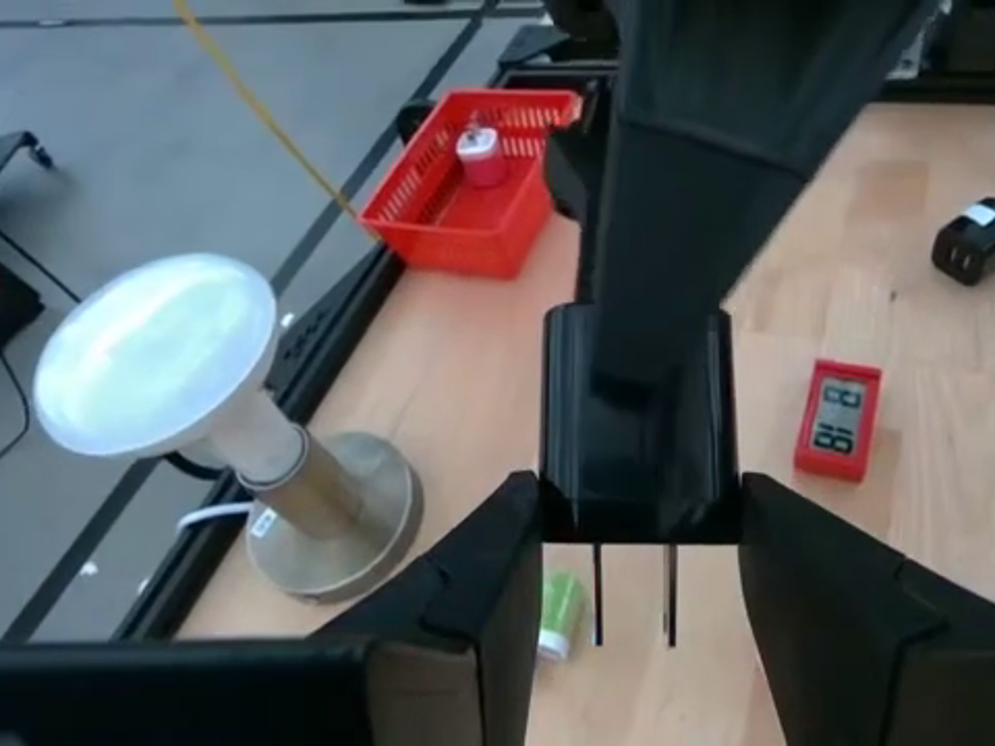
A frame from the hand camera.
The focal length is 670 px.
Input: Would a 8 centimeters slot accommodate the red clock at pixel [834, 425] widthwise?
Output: yes
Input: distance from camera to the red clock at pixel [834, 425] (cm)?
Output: 34.4 centimeters, roughly.
